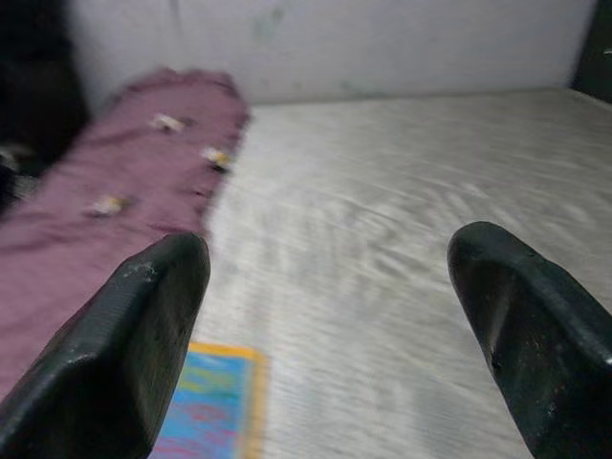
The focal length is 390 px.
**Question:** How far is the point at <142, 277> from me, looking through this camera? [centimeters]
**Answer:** roughly 7.2 centimeters

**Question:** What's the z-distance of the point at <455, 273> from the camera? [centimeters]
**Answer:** roughly 9.8 centimeters

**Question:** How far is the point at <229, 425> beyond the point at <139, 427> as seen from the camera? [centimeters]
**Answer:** roughly 36.0 centimeters

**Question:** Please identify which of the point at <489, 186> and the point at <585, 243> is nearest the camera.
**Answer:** the point at <585, 243>

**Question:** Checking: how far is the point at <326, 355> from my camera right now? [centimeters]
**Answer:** roughly 51.0 centimeters

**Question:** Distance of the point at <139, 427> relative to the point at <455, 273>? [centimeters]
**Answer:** roughly 7.7 centimeters

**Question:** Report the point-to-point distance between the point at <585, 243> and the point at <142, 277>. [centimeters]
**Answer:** roughly 79.8 centimeters

